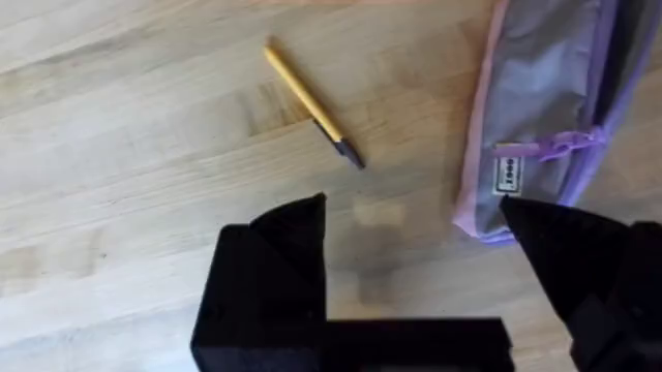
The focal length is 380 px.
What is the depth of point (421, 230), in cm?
34.8
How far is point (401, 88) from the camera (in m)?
0.353
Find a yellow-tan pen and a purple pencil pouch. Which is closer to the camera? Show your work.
Yellow-tan pen: pixel (323, 120), depth ≈ 35.0 cm
Purple pencil pouch: pixel (569, 45), depth ≈ 26.0 cm
Depths: 26.0 < 35.0
Closer: purple pencil pouch
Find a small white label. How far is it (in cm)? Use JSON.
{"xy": [509, 165], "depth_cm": 28.9}
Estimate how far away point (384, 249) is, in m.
0.351
